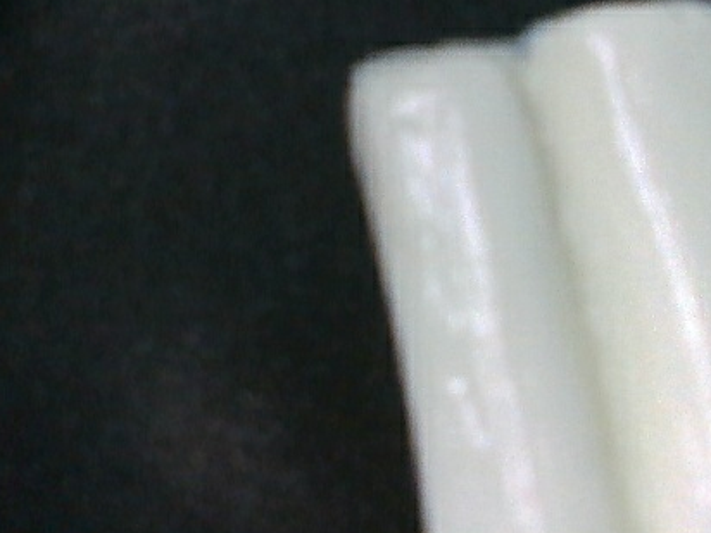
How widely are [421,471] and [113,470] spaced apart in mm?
18

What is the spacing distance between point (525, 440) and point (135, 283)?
0.073 ft

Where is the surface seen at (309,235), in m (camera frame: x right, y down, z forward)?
(-0.002, -0.002, 0.055)

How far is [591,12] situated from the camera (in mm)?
49

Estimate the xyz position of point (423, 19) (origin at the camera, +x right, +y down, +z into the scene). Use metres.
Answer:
(0.004, -0.013, 0.055)

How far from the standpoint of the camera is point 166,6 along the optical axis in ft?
0.179

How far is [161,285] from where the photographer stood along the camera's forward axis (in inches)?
2.17

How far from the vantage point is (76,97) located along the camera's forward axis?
0.178ft

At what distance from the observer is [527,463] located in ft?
0.145

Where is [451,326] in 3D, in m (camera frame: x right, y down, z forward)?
(0.004, 0.003, 0.046)

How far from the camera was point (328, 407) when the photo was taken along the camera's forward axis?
56mm

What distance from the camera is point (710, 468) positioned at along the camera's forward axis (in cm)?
4.4

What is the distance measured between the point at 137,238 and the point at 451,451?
21 millimetres

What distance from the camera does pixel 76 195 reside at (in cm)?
5.5

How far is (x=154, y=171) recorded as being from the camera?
0.055 meters
